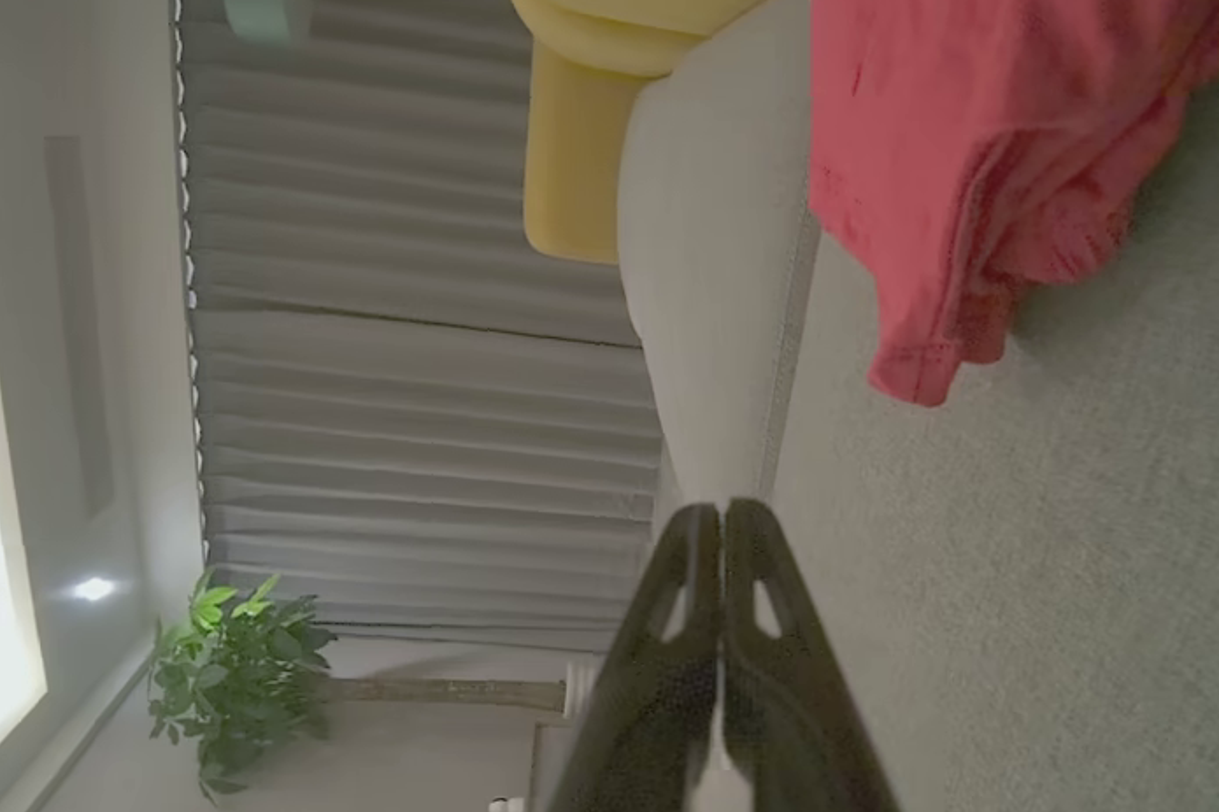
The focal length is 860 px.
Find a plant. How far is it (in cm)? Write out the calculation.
Location: (241, 665)
Edges: (233, 791), (244, 598)
Size in pixels = sqrt((244 - 233)^2 + (791 - 598)^2) = 193 px
True size: about 75.8 cm
Depth = focal length * true size / size in pixels = 860 * 75.8 / 193 = 337.8 cm
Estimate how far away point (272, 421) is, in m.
3.82
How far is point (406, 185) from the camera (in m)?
3.62
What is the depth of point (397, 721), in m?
3.68
